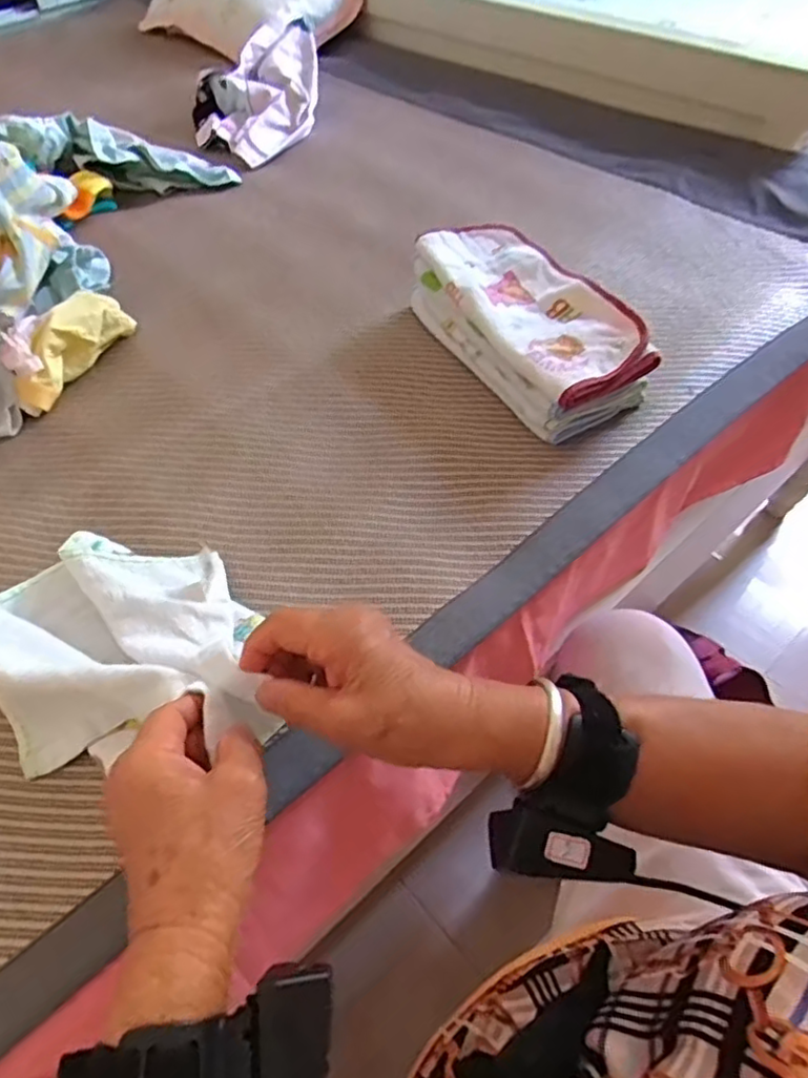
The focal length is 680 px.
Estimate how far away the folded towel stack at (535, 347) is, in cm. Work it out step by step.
Endpoints: (436, 230), (622, 411)
True size ≈ 25.0 cm
Size in the image = √((622 - 436)² + (411 - 230)²) = 260 px
Distance = focal length × true size / size in the image = 680 × 25.0 / 260 = 65.4 cm
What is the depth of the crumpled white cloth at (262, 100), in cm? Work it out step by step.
Endpoints: (261, 25), (261, 167)
True size ≈ 21.5 cm
Size in the image = 167 - 25 = 142 px
Distance = focal length × true size / size in the image = 680 × 21.5 / 142 = 103.0 cm
